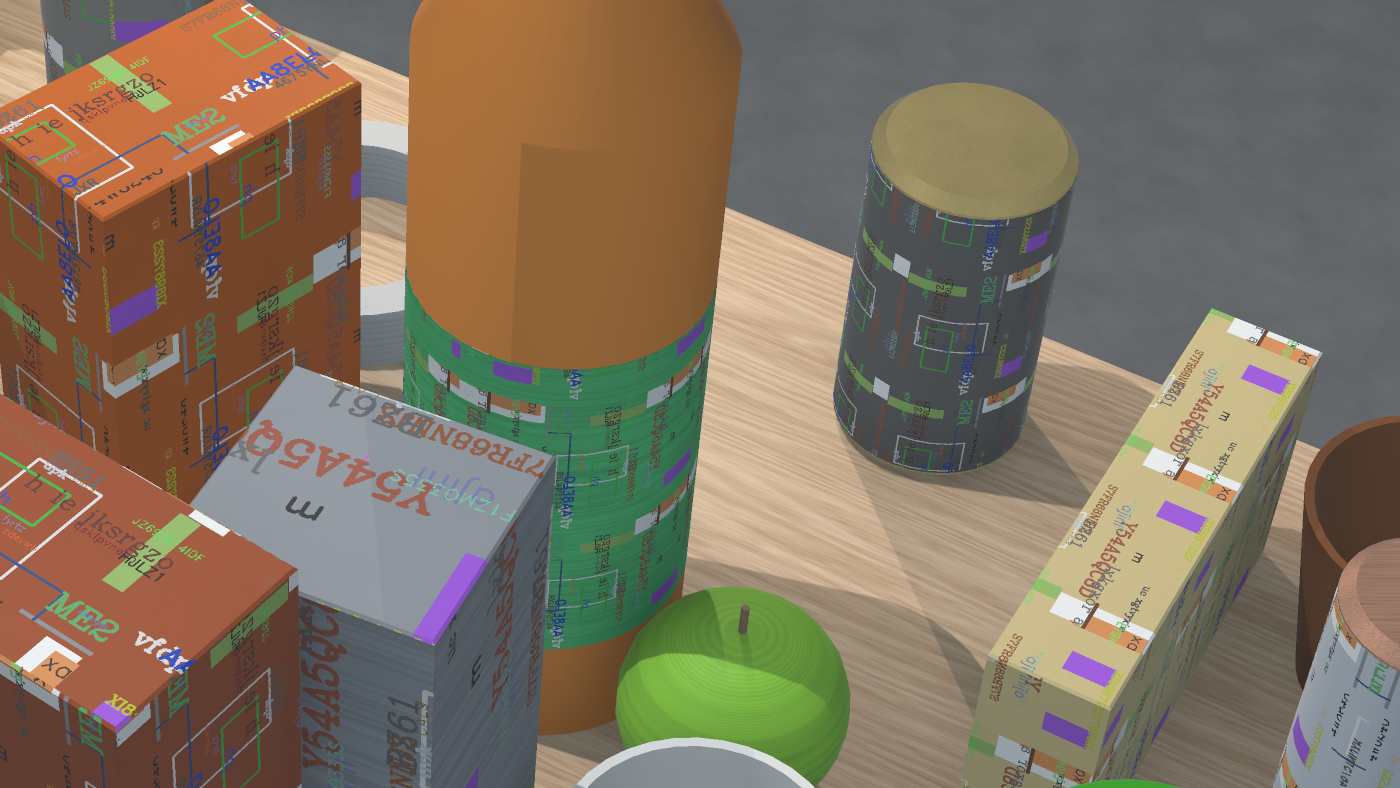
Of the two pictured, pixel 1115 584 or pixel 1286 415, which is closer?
pixel 1115 584

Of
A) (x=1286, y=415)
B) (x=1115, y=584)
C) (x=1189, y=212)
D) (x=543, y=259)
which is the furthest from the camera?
(x=1189, y=212)

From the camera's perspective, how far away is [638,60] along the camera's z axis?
0.788 m

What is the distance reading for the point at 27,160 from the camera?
34.86 inches

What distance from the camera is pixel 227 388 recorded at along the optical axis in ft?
3.137

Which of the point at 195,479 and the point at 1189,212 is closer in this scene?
the point at 195,479

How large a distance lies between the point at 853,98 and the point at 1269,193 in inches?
13.52

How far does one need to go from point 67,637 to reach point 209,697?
35 millimetres

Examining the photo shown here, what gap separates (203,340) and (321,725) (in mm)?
215

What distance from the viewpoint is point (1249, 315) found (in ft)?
7.798

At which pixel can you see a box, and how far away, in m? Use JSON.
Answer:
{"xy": [180, 239], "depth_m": 0.899}

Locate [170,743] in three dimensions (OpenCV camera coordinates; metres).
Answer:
(-0.117, 0.077, 0.685)

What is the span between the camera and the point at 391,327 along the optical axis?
3.452ft

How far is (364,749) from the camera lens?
75.0cm

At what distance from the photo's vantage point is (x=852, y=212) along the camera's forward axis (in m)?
2.427

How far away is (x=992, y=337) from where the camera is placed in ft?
3.279

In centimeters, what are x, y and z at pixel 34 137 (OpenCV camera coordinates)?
(-19.1, -7.4, 89.2)
